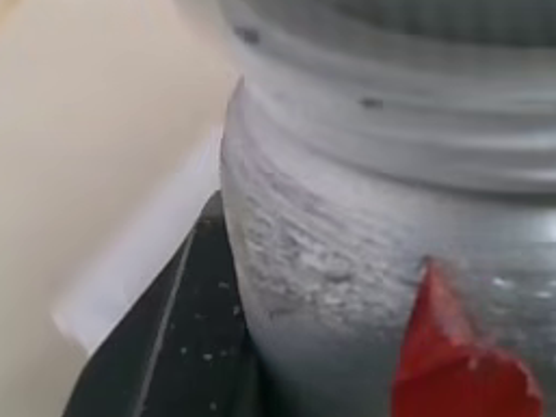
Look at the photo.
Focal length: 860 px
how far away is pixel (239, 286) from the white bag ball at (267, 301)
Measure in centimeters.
White bag ball not found.
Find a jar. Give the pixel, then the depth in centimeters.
(511, 335), 5.4 centimeters
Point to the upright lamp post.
No upright lamp post in this image.
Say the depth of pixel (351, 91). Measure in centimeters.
5.2
